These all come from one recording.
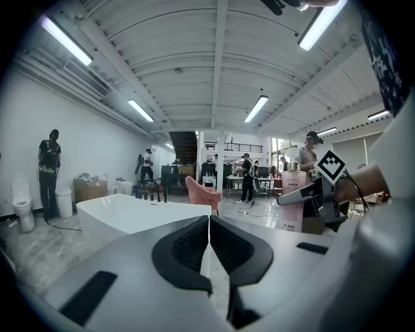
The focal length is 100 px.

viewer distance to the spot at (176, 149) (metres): 4.96
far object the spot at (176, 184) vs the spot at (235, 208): spot at (176, 184)
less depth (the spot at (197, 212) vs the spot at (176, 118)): spot at (197, 212)
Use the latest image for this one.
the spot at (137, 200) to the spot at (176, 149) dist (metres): 4.15
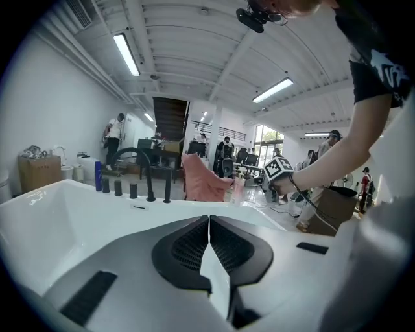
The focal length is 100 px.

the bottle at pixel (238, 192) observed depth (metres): 0.60
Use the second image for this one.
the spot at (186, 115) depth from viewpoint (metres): 3.58
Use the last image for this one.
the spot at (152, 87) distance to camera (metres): 2.40
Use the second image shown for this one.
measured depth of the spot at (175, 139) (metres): 4.07
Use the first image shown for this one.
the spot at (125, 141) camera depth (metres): 3.12
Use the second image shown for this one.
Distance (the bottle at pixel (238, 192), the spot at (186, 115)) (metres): 3.86
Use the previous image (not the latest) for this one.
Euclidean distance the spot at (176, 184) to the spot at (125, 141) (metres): 2.70
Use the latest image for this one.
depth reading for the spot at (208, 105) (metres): 3.17
